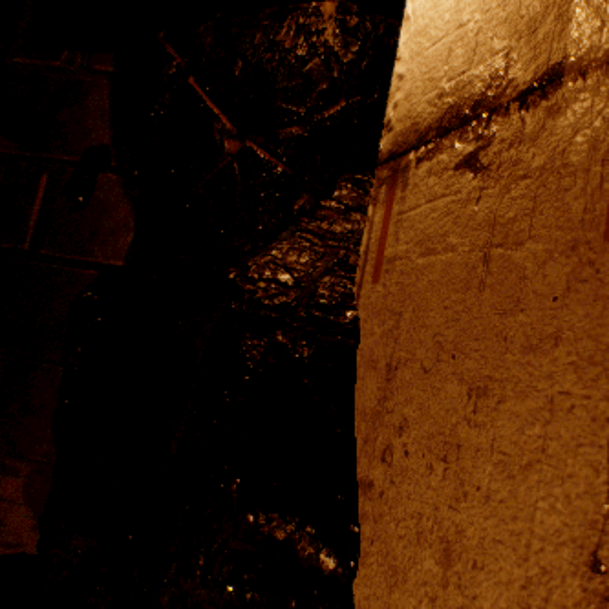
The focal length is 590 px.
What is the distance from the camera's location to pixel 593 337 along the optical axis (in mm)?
708

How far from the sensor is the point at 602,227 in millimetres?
732

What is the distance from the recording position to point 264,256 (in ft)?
5.10

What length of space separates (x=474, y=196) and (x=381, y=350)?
0.38 meters

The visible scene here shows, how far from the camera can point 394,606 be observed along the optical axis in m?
0.99

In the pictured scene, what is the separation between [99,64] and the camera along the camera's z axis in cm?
265

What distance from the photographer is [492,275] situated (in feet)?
3.05

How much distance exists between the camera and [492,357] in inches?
34.8

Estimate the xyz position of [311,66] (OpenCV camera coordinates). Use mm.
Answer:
(40, -791, 1983)

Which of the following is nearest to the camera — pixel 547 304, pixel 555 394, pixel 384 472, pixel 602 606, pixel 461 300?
pixel 602 606

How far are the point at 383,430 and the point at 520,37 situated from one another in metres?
0.77

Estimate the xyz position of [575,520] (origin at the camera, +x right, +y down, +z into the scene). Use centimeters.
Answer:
(34, 27, 67)

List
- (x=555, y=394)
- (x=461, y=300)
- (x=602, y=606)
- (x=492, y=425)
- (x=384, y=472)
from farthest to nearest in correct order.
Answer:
(x=384, y=472), (x=461, y=300), (x=492, y=425), (x=555, y=394), (x=602, y=606)

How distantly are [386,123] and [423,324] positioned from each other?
60cm

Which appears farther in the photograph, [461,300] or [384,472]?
[384,472]

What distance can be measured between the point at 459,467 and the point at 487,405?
0.11m

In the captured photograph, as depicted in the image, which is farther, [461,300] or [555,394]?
[461,300]

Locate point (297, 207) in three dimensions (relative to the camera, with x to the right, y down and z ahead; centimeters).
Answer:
(-1, -34, 211)

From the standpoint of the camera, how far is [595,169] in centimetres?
77

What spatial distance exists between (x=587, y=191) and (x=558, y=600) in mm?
541

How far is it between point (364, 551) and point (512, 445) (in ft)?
1.47

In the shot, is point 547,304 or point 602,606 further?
point 547,304

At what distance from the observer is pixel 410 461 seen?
1.03m
